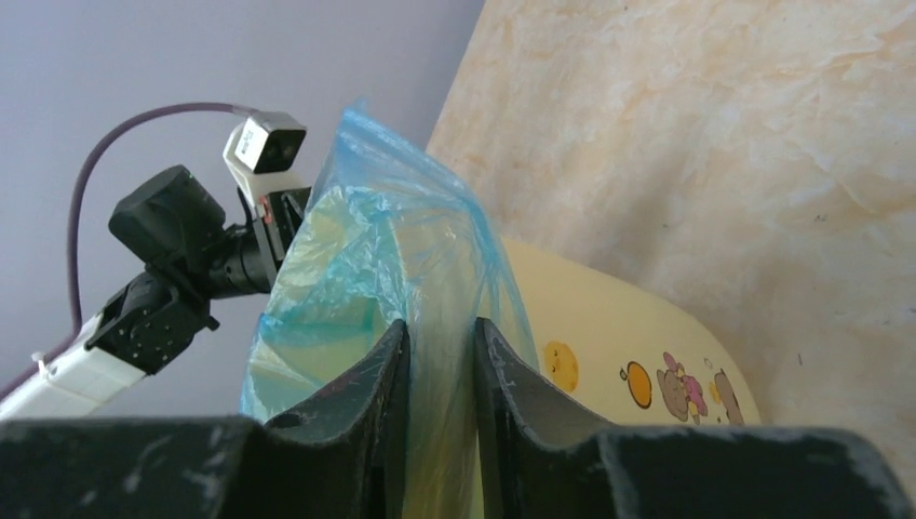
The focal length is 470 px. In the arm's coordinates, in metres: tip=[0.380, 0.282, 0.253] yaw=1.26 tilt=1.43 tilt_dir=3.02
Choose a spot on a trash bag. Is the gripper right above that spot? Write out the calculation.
Trash bag: at (395, 256)
Where the gripper would land: (602, 364)
Offset right in the image ~ -0.001 m
Offset up in the image ~ 0.019 m
Image right, in the arm's axes = (cos(yaw), sin(yaw)) = (cos(1.26), sin(1.26)) = (0.306, 0.952)
Image up, in the arm's axes = (-sin(yaw), cos(yaw)) = (-0.952, 0.306)
Move = offset right * image right + offset up * image up = -0.001 * (0.306, 0.952) + 0.019 * (-0.952, 0.306) = (-0.018, 0.005) m
Target = tip + move = (0.380, 0.282) + (-0.018, 0.005) = (0.362, 0.287) m
Distance to move = sqrt((-0.018)**2 + 0.005**2) = 0.019 m
Lined up (within 0.02 m)? 0.019 < 0.02, so yes
